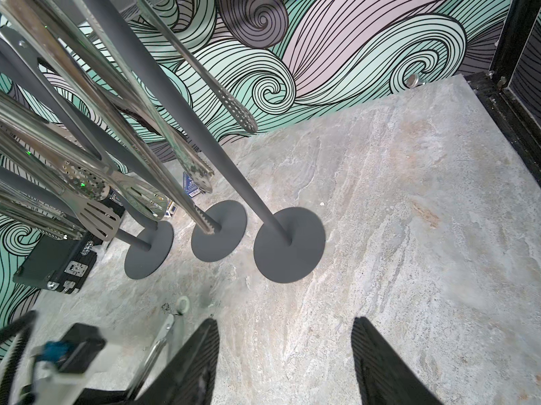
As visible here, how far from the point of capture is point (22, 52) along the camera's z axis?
22.1 centimetres

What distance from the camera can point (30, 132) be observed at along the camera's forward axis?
23.3 cm

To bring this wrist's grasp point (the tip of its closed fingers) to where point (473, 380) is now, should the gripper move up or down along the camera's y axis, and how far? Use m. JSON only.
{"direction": "down", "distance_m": 0.137}

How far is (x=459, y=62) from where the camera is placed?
0.46 metres

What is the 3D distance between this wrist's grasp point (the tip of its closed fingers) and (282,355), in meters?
0.29

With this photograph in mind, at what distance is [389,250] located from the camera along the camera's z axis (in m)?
0.35

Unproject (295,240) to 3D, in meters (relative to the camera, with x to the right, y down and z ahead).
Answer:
(0.047, 0.067, 0.427)

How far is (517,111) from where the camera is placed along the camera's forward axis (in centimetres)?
40.0

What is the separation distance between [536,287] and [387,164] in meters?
0.26

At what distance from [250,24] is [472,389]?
638mm

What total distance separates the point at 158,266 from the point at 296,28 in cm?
55.8

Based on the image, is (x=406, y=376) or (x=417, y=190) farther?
(x=417, y=190)

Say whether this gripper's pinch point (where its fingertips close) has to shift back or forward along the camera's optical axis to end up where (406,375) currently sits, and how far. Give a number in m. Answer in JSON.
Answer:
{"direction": "back", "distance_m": 0.032}

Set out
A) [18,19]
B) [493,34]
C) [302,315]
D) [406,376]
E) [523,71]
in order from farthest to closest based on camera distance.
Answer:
[493,34] → [523,71] → [302,315] → [18,19] → [406,376]

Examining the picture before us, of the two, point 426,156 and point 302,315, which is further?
point 426,156

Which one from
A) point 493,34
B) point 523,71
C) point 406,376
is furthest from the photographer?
point 493,34

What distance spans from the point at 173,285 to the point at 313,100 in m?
0.52

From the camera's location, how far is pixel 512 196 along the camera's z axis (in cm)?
32.6

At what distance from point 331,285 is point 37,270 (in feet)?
2.37

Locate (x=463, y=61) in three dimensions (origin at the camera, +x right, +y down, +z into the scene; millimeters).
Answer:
(404, -277, 457)

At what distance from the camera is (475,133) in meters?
0.40

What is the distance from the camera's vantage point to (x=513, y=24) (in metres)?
0.39

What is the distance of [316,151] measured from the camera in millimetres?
528

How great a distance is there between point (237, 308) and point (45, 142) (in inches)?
12.92

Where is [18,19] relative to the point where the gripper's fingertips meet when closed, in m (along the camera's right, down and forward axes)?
(-0.170, -0.162, 0.060)

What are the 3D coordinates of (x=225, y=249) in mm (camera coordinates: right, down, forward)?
(-93, 92, 477)

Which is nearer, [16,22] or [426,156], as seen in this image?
[16,22]
